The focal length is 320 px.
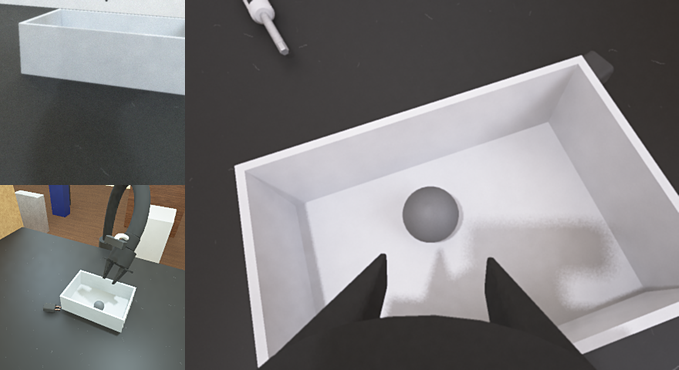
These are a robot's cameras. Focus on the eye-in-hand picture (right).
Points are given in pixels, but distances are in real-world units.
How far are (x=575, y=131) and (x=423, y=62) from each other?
15.6 cm

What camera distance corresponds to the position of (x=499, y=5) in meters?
0.329

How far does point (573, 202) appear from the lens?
24.4 cm

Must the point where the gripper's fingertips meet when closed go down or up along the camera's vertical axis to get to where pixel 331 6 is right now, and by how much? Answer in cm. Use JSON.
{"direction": "up", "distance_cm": 22.5}

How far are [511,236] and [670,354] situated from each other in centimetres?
12.2

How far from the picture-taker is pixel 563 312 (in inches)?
8.50

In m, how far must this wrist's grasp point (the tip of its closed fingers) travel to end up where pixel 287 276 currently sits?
0.120

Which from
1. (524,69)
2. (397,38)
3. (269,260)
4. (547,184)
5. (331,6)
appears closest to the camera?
(269,260)

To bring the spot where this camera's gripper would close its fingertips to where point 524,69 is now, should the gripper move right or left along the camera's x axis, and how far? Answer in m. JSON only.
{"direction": "right", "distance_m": 0.084}

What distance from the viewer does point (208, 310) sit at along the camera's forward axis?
23.1 cm

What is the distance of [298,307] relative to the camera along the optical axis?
200 mm

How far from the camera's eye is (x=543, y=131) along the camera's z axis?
268 millimetres

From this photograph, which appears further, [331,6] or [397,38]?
[331,6]

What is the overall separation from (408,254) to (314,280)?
0.070 m

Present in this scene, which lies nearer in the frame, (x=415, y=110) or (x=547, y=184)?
(x=415, y=110)

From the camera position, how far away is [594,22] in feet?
1.030

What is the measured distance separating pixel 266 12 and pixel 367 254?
0.270 metres

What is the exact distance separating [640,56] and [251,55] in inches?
14.73

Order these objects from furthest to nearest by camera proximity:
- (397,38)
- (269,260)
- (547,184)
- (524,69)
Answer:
(397,38), (524,69), (547,184), (269,260)

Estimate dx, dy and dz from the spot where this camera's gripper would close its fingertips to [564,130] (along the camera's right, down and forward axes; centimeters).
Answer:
(10.2, -7.8, 12.3)

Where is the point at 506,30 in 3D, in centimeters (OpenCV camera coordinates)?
(7.3, -15.3, 31.6)

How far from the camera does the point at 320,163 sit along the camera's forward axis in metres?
0.212

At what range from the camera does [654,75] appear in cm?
28.7

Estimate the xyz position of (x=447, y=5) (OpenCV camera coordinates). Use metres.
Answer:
(0.016, -0.186, 0.333)

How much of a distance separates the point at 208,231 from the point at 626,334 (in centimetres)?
29.0

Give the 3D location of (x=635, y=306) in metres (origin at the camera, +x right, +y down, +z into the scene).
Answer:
(0.115, 0.068, 0.180)
